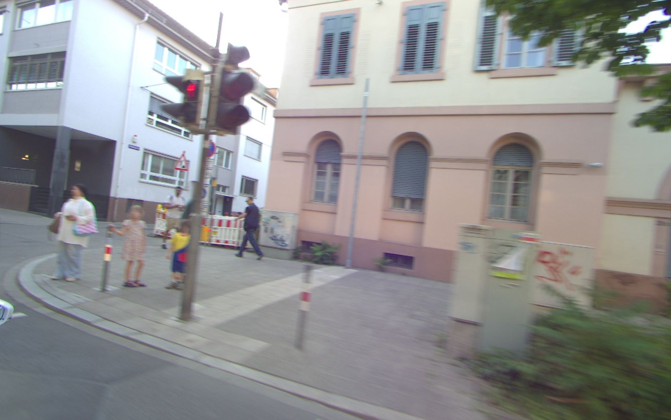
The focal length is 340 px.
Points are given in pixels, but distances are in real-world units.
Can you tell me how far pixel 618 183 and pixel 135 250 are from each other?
1041 centimetres

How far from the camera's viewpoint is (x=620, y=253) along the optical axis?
26.8 ft

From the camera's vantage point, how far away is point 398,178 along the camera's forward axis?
10247 millimetres

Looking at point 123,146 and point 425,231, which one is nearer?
point 425,231

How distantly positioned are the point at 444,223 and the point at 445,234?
12.0 inches

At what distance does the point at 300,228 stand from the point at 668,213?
9.32m

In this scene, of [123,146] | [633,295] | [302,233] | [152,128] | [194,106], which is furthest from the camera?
[152,128]

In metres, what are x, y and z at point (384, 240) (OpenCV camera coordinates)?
(1.40, 0.60, 10.17)

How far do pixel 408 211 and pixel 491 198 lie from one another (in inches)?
91.6

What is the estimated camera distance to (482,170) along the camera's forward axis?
8983mm

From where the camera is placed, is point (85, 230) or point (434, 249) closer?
point (85, 230)

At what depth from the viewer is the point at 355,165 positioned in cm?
1029

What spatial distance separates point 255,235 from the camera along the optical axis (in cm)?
992

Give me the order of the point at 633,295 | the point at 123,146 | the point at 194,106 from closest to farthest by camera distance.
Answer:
the point at 194,106
the point at 633,295
the point at 123,146

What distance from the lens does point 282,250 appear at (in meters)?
10.6

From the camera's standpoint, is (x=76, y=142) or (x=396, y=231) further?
(x=76, y=142)

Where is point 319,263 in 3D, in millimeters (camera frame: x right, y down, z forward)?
(-528, 1264, 10251)

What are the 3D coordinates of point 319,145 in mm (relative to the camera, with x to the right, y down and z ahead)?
(-563, -2297, 11176)

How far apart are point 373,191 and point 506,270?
6.44 m

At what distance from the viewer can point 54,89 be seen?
52.8 ft

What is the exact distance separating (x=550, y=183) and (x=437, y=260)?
326cm

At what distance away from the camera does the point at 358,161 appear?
404 inches

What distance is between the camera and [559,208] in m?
8.33
